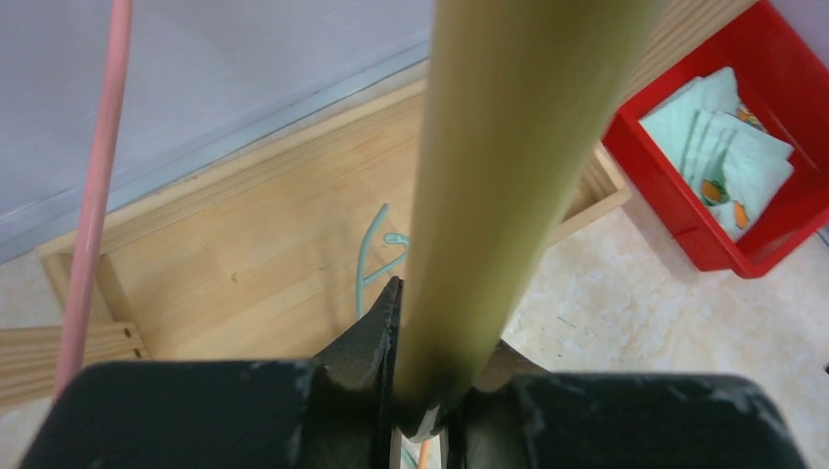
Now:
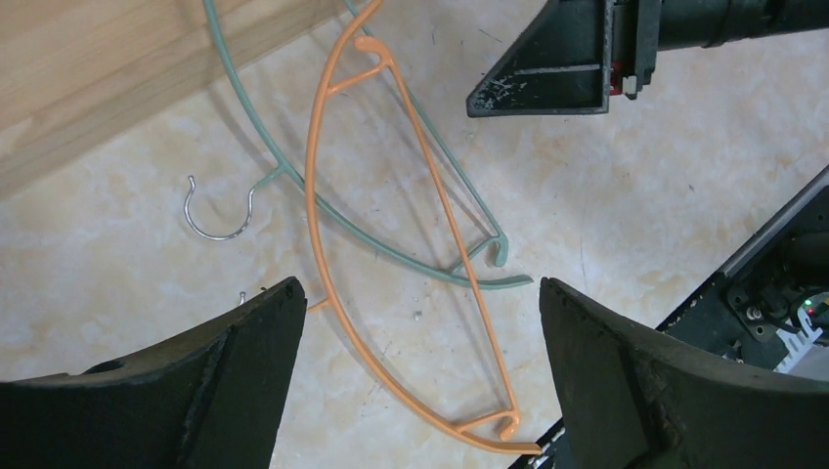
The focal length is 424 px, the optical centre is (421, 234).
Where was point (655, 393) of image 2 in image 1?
on the gripper
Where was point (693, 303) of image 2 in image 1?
out of view
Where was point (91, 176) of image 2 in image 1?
hidden
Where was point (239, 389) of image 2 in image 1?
on the gripper
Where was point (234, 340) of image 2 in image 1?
on the gripper
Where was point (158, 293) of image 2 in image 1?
out of view
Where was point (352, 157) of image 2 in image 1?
hidden
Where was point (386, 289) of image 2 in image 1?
out of view
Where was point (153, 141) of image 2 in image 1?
hidden
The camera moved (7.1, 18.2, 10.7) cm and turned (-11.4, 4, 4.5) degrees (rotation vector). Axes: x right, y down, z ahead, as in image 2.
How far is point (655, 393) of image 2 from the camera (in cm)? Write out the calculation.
Match in image 1: it moves with the camera, so can't triangulate
Depth by eye: about 7.6 cm
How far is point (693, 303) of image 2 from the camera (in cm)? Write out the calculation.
Match in image 1: out of view, so can't triangulate
Depth by eye: about 43.3 cm
